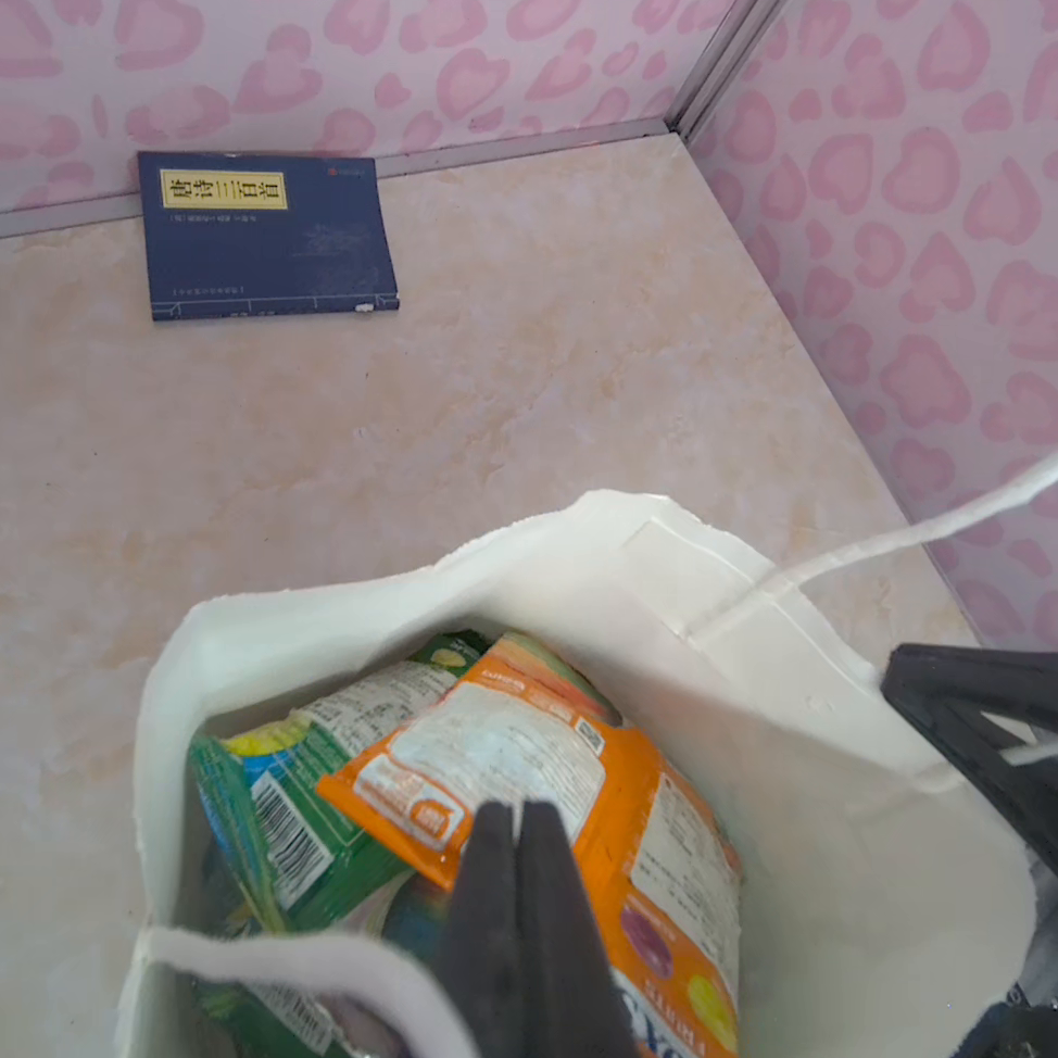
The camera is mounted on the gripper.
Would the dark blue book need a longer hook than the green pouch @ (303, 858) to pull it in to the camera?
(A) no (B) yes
B
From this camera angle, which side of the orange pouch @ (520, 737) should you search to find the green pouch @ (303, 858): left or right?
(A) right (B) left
B
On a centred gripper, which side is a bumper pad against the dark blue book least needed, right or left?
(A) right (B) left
A
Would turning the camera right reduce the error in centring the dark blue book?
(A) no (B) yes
A
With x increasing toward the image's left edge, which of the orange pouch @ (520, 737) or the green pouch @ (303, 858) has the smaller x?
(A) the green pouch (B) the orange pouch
B
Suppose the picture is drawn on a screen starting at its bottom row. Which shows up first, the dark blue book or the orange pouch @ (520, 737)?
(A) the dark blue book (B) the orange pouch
B
